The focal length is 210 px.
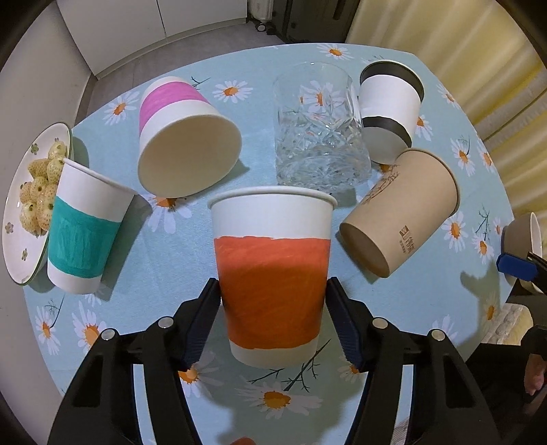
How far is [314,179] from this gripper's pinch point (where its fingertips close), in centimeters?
7.1

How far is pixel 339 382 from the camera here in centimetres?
13.9

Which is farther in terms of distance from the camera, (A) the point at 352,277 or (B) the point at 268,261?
(A) the point at 352,277

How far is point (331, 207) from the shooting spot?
10.5cm

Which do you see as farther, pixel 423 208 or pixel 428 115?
pixel 428 115

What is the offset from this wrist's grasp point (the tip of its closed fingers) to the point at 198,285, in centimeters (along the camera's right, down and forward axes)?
(-5.8, 0.8, 1.9)

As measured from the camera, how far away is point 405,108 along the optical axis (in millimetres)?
133

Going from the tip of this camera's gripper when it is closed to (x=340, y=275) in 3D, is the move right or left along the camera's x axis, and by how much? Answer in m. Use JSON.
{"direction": "right", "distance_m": 0.053}

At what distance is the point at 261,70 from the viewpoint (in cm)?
20.1

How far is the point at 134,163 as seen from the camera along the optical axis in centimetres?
16.5

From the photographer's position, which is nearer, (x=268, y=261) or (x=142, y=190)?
(x=268, y=261)

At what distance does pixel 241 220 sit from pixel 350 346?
0.238 ft

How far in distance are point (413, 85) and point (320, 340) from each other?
243 millimetres

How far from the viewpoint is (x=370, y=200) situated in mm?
129

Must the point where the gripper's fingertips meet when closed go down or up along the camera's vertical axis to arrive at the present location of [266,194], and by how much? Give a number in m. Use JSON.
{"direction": "up", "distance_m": 0.050}

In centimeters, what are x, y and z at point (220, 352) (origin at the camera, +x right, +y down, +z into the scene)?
(-4.2, 9.5, 13.9)

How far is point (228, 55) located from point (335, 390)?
1.286 feet

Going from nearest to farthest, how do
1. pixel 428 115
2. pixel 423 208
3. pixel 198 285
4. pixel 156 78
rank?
pixel 423 208 → pixel 198 285 → pixel 156 78 → pixel 428 115

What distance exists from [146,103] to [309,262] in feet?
0.53

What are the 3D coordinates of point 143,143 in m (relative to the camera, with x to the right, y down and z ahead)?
(-0.076, -0.050, 0.099)

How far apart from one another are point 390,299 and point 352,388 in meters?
0.09

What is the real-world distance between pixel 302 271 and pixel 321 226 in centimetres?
2.4

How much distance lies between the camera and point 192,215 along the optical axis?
160 millimetres

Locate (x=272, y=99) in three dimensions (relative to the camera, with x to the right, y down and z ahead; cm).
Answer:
(-0.2, -13.5, 19.1)

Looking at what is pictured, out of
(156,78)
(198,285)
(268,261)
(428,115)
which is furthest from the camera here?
(428,115)

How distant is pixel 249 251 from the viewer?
0.308 feet

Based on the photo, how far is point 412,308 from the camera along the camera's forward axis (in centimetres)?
15.7
